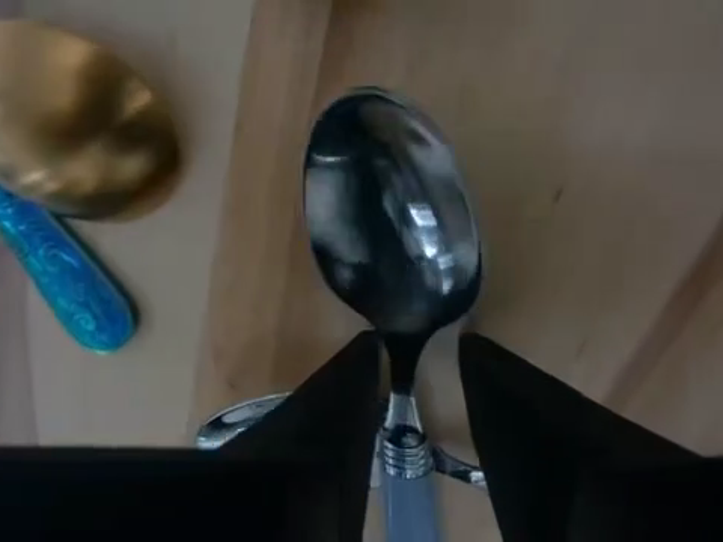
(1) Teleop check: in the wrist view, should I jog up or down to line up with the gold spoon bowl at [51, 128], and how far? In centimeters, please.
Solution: The gripper's vertical error to the gold spoon bowl at [51, 128], expressed in its own frame, is 5.1cm up.
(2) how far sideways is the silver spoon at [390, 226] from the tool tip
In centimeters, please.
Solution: Relative to the jaws, the side-to-side position of the silver spoon at [390, 226] is 0.9cm to the left.
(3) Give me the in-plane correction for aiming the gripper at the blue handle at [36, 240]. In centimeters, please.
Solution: To face the blue handle at [36, 240] head-on, the hand should translate 7.8cm to the left and 3.0cm up.
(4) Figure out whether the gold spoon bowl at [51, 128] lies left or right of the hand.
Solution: To grasp the gold spoon bowl at [51, 128], the jaws have to slide left.
